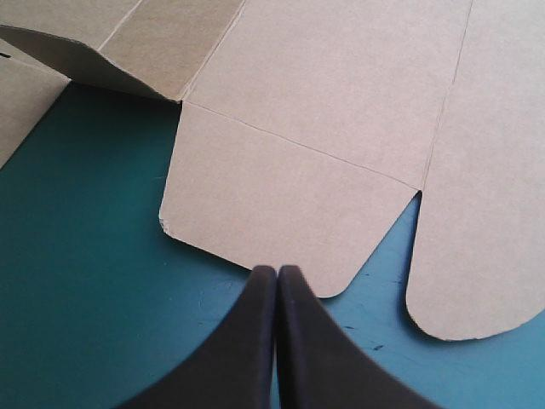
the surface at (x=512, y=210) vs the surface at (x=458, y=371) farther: The surface at (x=512, y=210)
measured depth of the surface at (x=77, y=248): 26.7 centimeters
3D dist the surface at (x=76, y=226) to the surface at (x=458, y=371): 24.4 centimeters
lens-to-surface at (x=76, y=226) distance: 27.5 centimeters
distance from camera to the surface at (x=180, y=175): 29.1 centimeters
